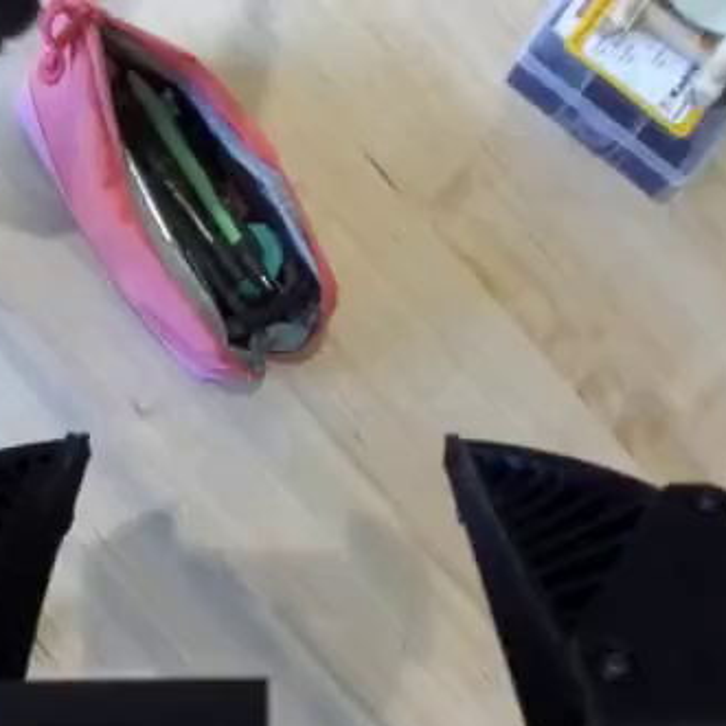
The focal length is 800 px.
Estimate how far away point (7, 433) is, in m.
0.457
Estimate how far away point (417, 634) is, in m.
0.467
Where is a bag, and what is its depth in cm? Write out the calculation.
Pixel: (77, 163)
Opposite edges: (82, 229), (260, 130)
Span in pixels = √((260 − 82)² + (229 − 130)²) = 204 px
Real span ≈ 11.2 cm
Distance from the camera = focal length × real span ÷ span in pixels = 800 × 11.2 ÷ 204 = 43.9 cm
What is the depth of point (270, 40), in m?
0.509
